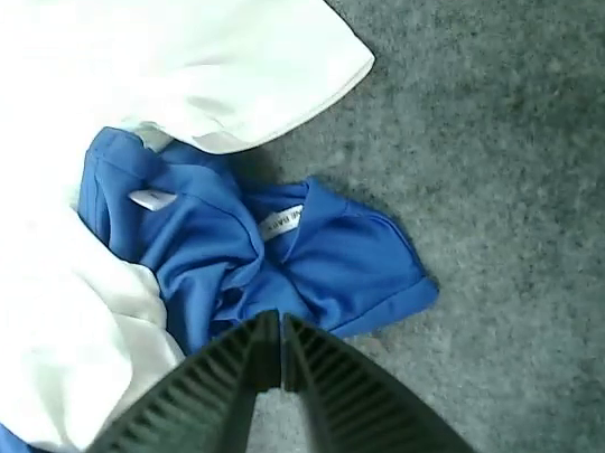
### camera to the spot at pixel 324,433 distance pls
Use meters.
0.090 m

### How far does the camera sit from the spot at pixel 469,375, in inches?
9.8 in

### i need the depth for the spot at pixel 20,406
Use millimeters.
196 mm

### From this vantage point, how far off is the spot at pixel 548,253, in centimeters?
23.9 cm

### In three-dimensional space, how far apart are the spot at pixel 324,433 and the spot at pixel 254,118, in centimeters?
17.5 cm

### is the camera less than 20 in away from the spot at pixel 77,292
Yes

